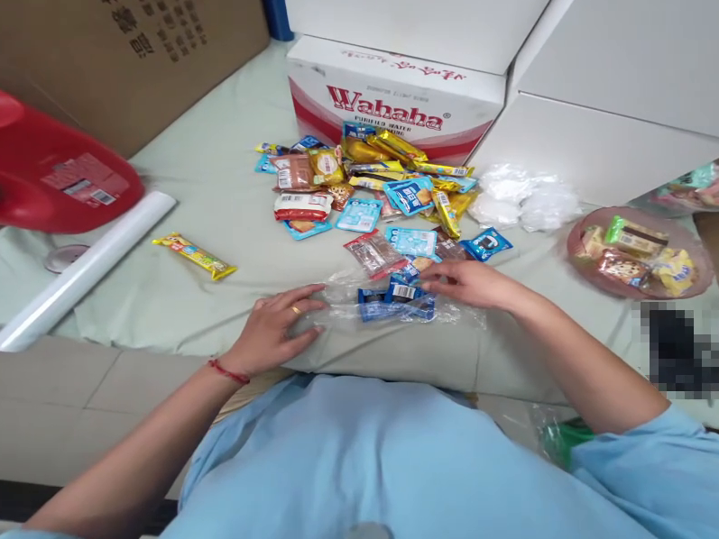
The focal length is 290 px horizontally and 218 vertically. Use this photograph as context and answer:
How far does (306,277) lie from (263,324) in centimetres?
12.4

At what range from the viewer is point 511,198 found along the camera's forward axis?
0.470m

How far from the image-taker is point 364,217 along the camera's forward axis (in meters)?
0.489

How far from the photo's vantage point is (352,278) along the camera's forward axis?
42.7 centimetres

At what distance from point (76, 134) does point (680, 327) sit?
0.997 m

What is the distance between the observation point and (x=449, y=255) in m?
0.466

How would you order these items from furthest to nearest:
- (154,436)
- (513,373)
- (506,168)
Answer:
1. (506,168)
2. (513,373)
3. (154,436)

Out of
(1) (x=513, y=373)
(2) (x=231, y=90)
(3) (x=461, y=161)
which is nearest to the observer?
(1) (x=513, y=373)

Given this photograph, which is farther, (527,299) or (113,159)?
(113,159)

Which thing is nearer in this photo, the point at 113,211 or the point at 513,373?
the point at 513,373

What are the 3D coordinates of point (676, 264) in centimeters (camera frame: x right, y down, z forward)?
(49.4, -1.0, 40.1)

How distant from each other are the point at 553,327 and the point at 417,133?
1.461 ft

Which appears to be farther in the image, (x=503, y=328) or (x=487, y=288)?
(x=503, y=328)

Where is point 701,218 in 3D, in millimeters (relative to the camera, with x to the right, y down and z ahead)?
(749, -146, 545)

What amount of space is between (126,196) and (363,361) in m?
0.487

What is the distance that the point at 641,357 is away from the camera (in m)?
0.486

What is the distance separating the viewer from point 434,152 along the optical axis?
50.5cm

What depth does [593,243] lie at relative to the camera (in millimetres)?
470

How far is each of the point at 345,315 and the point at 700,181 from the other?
692 millimetres

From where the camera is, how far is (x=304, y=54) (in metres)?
0.386

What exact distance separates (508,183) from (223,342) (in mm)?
553

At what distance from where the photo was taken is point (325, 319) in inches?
15.97

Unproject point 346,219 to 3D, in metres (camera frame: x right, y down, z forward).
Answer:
(-0.022, -0.118, 0.494)
